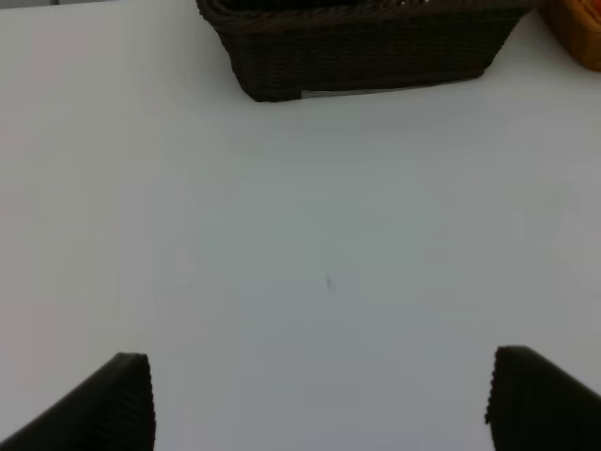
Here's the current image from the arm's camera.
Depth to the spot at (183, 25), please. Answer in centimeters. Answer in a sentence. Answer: The camera sees the spot at (183, 25) at a depth of 61.3 centimetres.
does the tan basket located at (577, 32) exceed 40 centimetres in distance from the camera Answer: Yes.
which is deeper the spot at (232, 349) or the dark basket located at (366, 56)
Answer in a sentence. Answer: Of the spot at (232, 349) and the dark basket located at (366, 56), the one sitting further away is the dark basket located at (366, 56).
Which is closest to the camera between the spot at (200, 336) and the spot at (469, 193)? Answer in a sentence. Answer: Between the spot at (200, 336) and the spot at (469, 193), the one that comes first in depth is the spot at (200, 336).
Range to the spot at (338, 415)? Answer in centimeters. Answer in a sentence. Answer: In this image, the depth of the spot at (338, 415) is roughly 37.4 centimetres.
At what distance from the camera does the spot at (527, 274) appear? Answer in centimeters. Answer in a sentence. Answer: The spot at (527, 274) is at a depth of 44.0 centimetres.
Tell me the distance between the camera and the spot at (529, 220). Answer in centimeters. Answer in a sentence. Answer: In this image, the depth of the spot at (529, 220) is roughly 47.0 centimetres.
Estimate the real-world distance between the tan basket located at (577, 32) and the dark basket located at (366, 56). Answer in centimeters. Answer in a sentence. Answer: As the crow flies, the tan basket located at (577, 32) to the dark basket located at (366, 56) is 22.6 centimetres.
